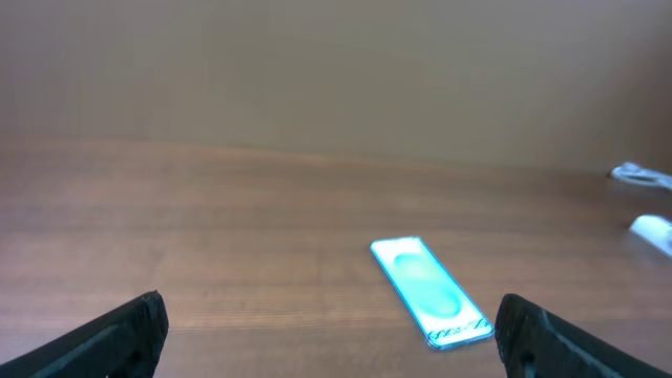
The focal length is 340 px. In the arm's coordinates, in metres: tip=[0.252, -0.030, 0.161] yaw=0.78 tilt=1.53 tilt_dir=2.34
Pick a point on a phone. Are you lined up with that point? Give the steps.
Phone: at (454, 323)
Going straight down, the gripper lands: below the image
Error right in the image: about 0.137 m
Error up in the image: about 0.151 m
Image right, in the arm's axes = (cos(yaw), sin(yaw)) = (cos(0.78), sin(0.78)) = (0.711, 0.703)
Image up, in the arm's axes = (-sin(yaw), cos(yaw)) = (-0.703, 0.711)
Move = error right * image right + error up * image up = 0.137 * (0.711, 0.703) + 0.151 * (-0.703, 0.711) = (-0.009, 0.204) m
New position = tip + move = (0.252, -0.030) + (-0.009, 0.204) = (0.243, 0.174) m
Length of the move = sqrt((-0.009)^2 + 0.204^2) = 0.204 m
Lined up (within 0.02 m)? 0.204 >= 0.02, so no
